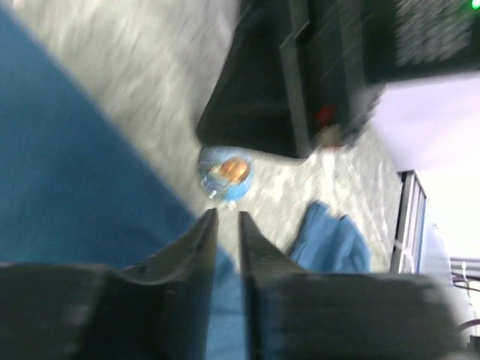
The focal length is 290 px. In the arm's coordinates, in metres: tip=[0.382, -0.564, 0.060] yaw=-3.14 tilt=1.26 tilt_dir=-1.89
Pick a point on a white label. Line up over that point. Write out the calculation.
White label: at (433, 28)
Spot straight below the gripper: (187, 221)
Error right in the image ≈ 0.003 m
Error up in the image ≈ 0.054 m
Image right, in the arm's axes = (cos(yaw), sin(yaw)) = (cos(-3.14), sin(-3.14)) = (-1.000, -0.002)
Image up, in the arm's axes = (-sin(yaw), cos(yaw)) = (0.002, -1.000)
Move = error right × image right + error up × image up = 0.003 × (-1.000, -0.002) + 0.054 × (0.002, -1.000) = (-0.003, -0.054) m
Goal = tip + move = (0.382, -0.564) + (-0.003, -0.054) = (0.379, -0.618) m
Distance to move = √((-0.003)² + (-0.054)²) = 0.054 m
Lined up before moving (within 0.02 m)? 0.054 ≥ 0.02, so no
